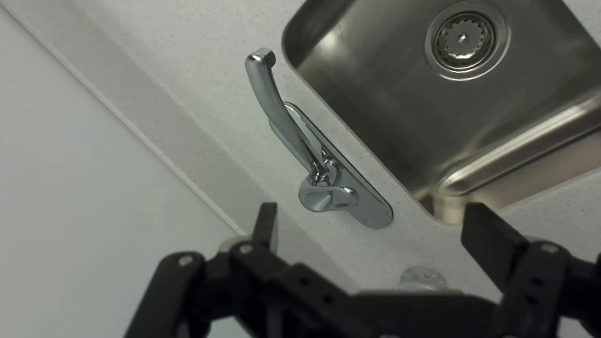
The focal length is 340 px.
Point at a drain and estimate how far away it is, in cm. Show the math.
Position in the image: (464, 40)
Edge pixels: (439, 29), (490, 54)
Size in the image = √((490 − 439)² + (54 − 29)²) = 57 px
True size ≈ 8.5 cm
Depth = focal length × true size / size in the image = 340 × 8.5 / 57 = 50.7 cm
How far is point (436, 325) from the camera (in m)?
0.084
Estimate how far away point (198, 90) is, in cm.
56.9
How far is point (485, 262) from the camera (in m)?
0.140
